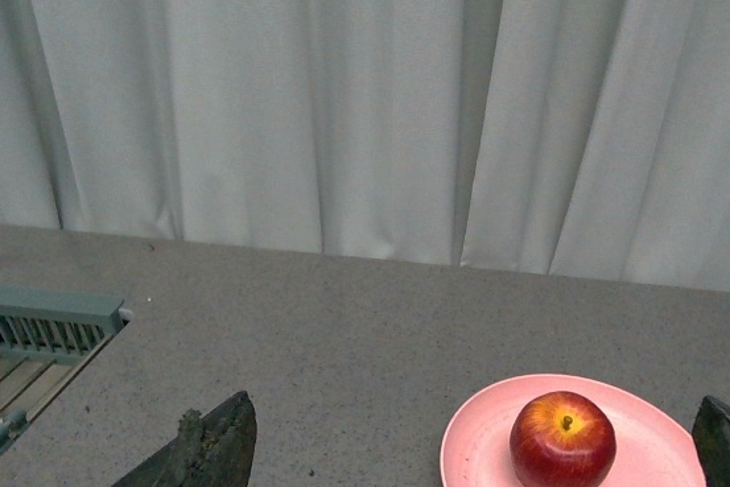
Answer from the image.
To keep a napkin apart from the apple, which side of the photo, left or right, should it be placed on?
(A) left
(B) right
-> (A)
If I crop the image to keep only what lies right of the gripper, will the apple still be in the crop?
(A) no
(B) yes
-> (B)
